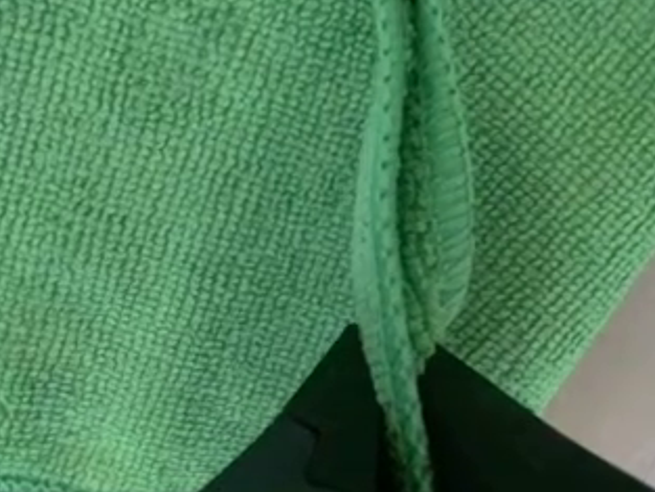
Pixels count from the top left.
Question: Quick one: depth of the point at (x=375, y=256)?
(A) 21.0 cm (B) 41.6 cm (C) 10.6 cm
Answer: (C) 10.6 cm

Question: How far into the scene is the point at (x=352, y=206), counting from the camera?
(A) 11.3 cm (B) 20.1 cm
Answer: (A) 11.3 cm

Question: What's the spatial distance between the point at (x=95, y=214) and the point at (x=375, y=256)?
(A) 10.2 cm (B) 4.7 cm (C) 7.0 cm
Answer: (B) 4.7 cm

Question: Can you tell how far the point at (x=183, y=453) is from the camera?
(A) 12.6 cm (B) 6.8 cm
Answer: (A) 12.6 cm

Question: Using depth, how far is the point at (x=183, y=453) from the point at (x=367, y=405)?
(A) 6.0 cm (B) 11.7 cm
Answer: (A) 6.0 cm

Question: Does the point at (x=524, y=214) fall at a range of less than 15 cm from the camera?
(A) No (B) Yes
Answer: (B) Yes

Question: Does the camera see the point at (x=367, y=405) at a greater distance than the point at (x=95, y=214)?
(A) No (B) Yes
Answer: (A) No

